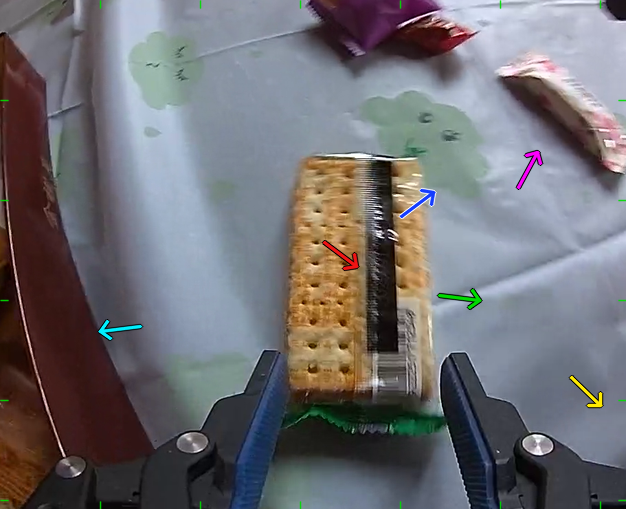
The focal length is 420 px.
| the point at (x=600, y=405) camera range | 12cm |
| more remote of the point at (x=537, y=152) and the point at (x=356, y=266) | The point at (x=537, y=152) |
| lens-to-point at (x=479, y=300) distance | 14cm |
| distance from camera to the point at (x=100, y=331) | 15cm |
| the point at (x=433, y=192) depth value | 16cm |
